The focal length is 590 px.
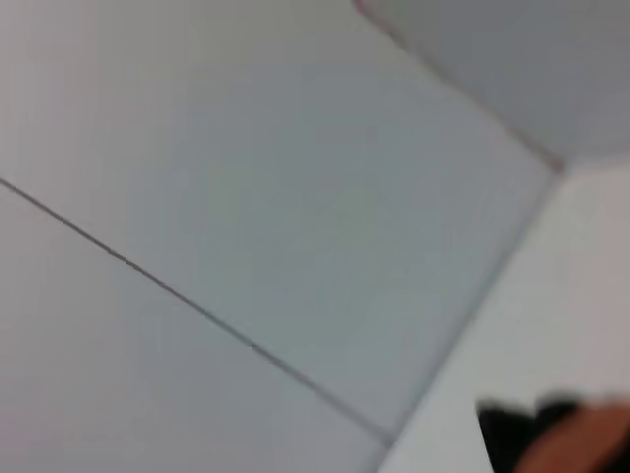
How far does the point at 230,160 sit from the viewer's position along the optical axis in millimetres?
661

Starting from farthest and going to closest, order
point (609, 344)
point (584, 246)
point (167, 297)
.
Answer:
point (167, 297) > point (584, 246) > point (609, 344)

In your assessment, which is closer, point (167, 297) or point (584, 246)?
point (584, 246)

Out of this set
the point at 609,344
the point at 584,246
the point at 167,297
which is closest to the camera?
the point at 609,344

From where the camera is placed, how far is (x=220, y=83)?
65.3 centimetres

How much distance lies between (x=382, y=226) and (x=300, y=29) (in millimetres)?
240

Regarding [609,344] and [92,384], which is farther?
[92,384]

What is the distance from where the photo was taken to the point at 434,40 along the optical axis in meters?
0.670

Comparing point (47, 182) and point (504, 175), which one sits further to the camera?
point (504, 175)

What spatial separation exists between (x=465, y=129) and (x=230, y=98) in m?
0.277

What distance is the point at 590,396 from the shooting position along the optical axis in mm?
458

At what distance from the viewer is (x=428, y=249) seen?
71.1 centimetres

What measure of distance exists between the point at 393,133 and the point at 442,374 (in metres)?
0.280

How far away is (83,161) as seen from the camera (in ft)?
2.068

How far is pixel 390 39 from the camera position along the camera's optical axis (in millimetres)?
687

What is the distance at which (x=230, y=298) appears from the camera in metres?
0.670

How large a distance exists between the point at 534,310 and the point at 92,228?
461 mm

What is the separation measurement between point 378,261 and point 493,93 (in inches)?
9.35

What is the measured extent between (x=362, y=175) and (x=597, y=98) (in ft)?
0.836

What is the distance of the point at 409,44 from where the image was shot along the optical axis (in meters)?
0.691

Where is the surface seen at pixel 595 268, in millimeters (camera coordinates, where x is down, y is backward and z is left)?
(27, -536, -244)

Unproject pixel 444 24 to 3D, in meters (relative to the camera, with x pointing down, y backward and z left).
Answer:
(-0.226, -0.632, -0.130)

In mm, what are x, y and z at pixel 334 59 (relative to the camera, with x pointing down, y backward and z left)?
(-202, -675, -14)
